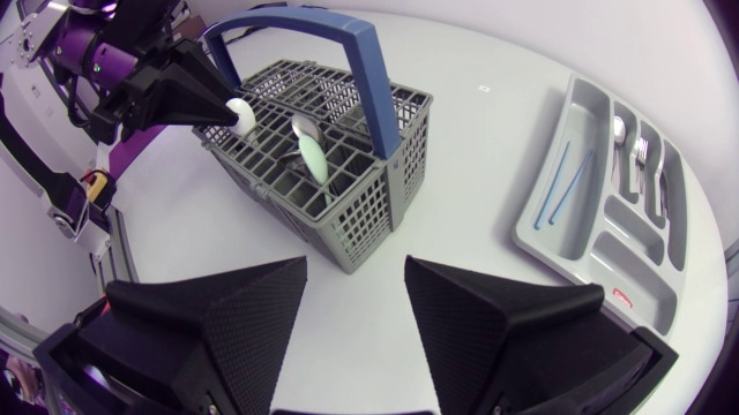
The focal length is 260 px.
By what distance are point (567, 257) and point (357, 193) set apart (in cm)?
23.7

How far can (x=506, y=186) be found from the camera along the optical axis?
11.02 inches

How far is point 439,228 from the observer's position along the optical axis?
0.875ft

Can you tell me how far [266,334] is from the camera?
0.075 m

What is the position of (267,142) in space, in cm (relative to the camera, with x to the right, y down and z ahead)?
(-7.6, -4.3, 20.5)

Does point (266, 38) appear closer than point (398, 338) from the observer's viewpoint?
No

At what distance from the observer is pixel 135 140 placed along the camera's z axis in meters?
0.537

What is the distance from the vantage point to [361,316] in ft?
0.754

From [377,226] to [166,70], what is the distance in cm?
21.6

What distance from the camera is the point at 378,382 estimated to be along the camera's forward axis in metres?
0.191

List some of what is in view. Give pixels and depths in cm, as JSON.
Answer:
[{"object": "organizer", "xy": [577, 249], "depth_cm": 19.9}, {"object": "pale spoon", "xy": [312, 158], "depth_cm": 16.8}]

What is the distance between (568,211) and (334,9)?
0.938 metres

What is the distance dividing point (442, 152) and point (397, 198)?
13.5 cm

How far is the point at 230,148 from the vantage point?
21.5cm

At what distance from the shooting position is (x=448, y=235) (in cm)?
26.1

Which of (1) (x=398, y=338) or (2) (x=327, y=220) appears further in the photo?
(1) (x=398, y=338)

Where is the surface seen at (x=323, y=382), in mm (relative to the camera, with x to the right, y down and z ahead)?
(-33, 175, 197)

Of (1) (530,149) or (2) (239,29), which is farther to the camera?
(2) (239,29)
